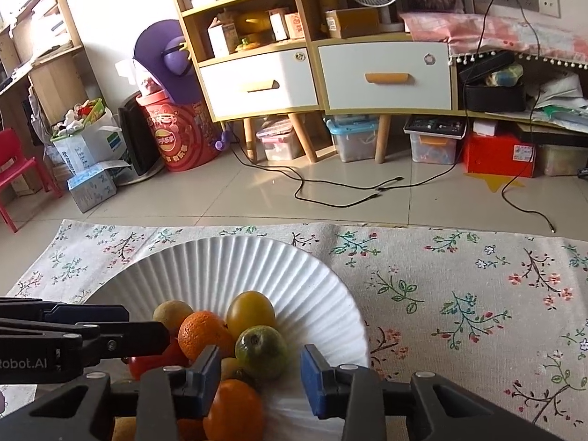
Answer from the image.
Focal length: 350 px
Q1. With pixel x increasing to the right, is the image centre's x minus the ribbed white ceramic plate at pixel (204,273)'s x-coordinate positive or negative?
A1. Positive

Q2. Suppose I mirror this picture across its vertical axis. Would the ribbed white ceramic plate at pixel (204,273) then appear on the left or right?
A2. Right

